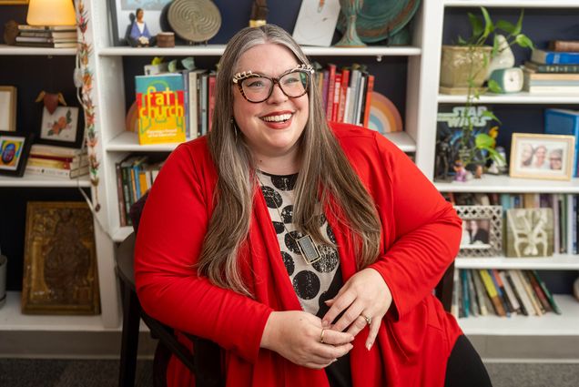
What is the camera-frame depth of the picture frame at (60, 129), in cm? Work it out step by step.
Opposite edges: (39, 126), (82, 126)
True size across the line of sight: about 17.9 cm
Size in pixels = 82 - 39 = 43 px
Focal length: about 620 px
Depth = focal length * true size / size in pixels = 620 * 17.9 / 43 = 258.1 cm
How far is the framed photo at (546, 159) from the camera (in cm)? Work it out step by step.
Opposite edges: (509, 157), (574, 156)
True size across the line of sight: about 26.4 cm
Size in pixels = sqrt((574 - 509)^2 + (157 - 156)^2) = 65 px
Depth = focal length * true size / size in pixels = 620 * 26.4 / 65 = 251.8 cm
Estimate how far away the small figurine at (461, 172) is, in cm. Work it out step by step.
Opposite edges: (459, 159), (461, 181)
True size across the line of sight: about 8.8 cm
Size in pixels = sqrt((461 - 459)^2 + (181 - 159)^2) = 22 px
Depth = focal length * true size / size in pixels = 620 * 8.8 / 22 = 248.0 cm
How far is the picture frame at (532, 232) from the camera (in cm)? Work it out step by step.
Opposite edges: (529, 208), (529, 257)
True size across the line of sight: about 20.1 cm
Size in pixels = 257 - 208 = 49 px
Depth = focal length * true size / size in pixels = 620 * 20.1 / 49 = 254.3 cm
